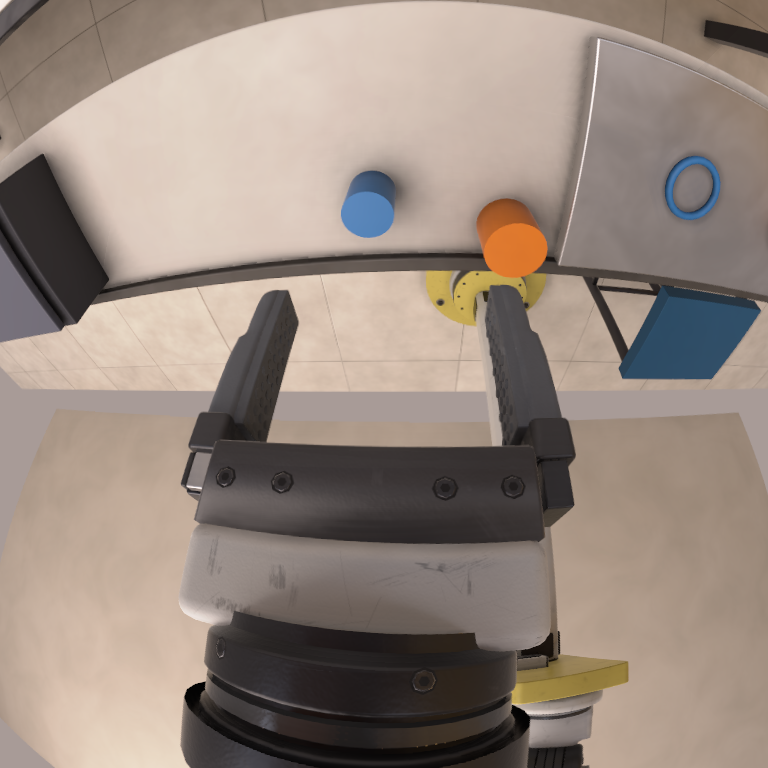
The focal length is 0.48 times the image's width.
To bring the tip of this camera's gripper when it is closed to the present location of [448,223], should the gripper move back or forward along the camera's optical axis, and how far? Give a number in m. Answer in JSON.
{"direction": "forward", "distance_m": 0.100}

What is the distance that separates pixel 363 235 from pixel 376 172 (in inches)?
1.69

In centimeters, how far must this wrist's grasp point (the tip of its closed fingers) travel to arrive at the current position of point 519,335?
4.8

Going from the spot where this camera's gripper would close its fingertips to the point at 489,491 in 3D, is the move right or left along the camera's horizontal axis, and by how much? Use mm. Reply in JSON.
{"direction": "right", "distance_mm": 18}

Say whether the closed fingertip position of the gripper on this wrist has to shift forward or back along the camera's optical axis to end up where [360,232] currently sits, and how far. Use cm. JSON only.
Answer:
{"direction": "forward", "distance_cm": 7.4}

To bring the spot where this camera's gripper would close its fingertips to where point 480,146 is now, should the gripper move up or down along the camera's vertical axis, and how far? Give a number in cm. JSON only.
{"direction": "up", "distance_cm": 11.2}

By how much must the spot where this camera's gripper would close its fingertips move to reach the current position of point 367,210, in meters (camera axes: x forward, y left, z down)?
(0.062, 0.011, -0.068)

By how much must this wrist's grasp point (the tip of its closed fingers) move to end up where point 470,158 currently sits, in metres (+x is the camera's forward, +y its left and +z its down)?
(0.062, -0.050, -0.107)

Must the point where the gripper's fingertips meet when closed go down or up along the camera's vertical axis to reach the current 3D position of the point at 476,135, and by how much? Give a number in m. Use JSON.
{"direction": "up", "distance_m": 0.116}

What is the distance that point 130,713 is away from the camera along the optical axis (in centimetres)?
88.6

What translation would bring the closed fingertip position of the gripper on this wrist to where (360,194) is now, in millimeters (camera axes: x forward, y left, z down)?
(54, 14, -74)

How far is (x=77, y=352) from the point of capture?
1447mm

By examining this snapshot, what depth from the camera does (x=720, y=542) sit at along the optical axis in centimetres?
114.2

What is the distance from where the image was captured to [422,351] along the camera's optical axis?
134.0 cm

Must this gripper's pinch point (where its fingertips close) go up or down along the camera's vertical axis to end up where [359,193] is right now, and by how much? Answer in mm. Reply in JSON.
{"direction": "up", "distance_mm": 74}

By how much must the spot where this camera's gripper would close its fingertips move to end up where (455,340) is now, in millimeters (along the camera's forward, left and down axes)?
(1155, -252, -125)

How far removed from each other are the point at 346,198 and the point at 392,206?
0.026 metres

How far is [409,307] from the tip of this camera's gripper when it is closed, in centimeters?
107.2

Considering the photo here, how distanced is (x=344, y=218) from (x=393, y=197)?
0.032 metres

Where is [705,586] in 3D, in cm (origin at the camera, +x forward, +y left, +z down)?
(104.3, -147.3, 92.8)
